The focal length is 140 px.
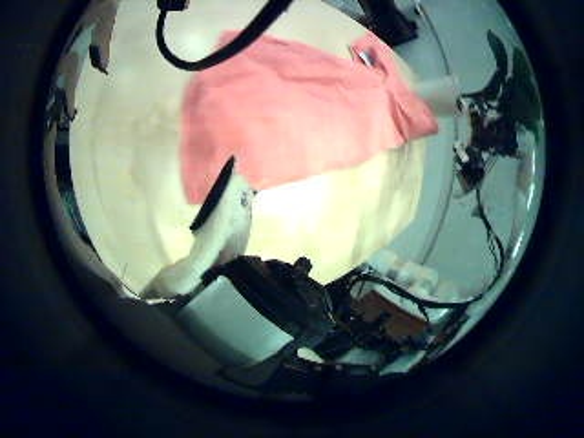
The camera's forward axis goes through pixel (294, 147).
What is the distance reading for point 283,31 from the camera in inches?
7.80

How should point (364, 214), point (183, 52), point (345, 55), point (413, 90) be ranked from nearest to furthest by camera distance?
point (183, 52), point (345, 55), point (364, 214), point (413, 90)

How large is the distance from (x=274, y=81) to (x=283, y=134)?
7.9 centimetres

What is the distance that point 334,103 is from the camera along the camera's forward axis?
0.769 feet

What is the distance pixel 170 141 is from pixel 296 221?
235 mm

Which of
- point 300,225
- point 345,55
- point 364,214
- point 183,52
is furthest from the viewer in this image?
point 364,214

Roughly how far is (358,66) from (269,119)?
210 millimetres

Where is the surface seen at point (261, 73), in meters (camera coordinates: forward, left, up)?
(0.178, 0.045, 0.104)

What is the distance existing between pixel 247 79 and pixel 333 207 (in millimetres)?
276

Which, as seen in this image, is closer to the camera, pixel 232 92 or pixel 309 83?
pixel 232 92

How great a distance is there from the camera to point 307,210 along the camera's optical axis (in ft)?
0.783

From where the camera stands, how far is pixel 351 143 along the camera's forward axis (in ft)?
0.823

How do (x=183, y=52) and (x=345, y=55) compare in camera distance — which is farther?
(x=345, y=55)

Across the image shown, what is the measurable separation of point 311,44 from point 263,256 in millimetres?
402

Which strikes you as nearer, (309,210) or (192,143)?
(192,143)

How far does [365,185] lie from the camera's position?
1.009 feet

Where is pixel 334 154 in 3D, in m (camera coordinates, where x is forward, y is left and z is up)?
(0.236, -0.072, -0.011)

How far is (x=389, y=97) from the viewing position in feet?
0.955

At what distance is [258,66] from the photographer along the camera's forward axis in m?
0.174

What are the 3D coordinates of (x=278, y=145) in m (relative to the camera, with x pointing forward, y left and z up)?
(0.194, 0.022, 0.004)

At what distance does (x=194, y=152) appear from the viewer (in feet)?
0.477

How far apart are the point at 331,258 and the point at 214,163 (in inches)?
13.60

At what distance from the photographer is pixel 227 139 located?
16.4cm
